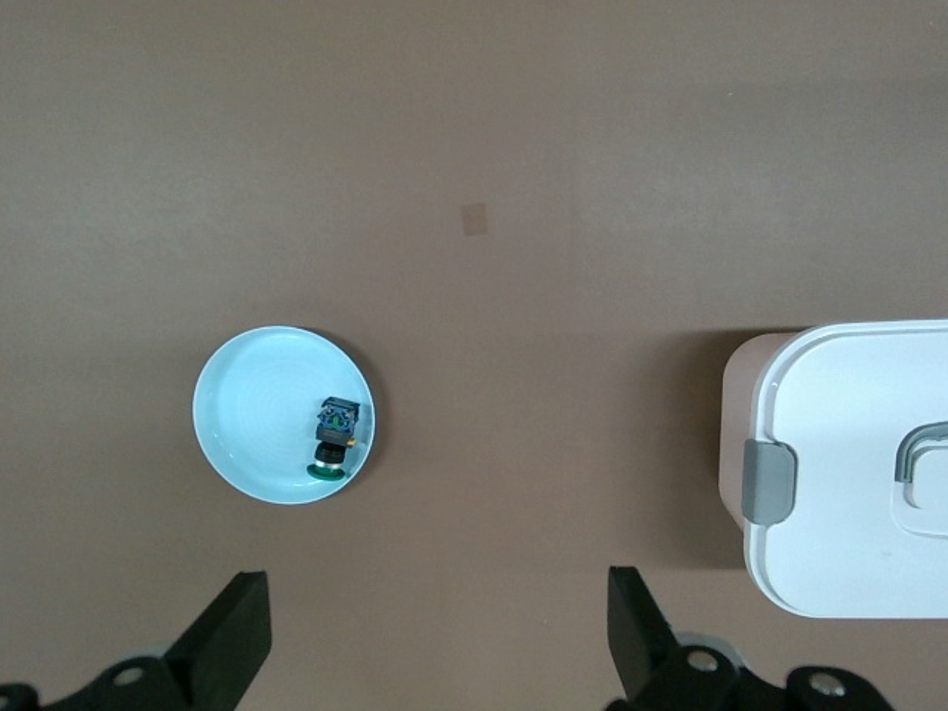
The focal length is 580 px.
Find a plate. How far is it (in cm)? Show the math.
Position in the image: (261, 388)
Endpoints: (193, 415), (374, 415)
Apparent size = 374 - 193 = 181 px
Physical size ≈ 18.2 cm
Depth = focal length · physical size / apparent size = 580 · 18.2 / 181 = 58.3 cm
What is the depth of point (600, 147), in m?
0.54
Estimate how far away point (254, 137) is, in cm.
54.5
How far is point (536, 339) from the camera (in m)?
0.57
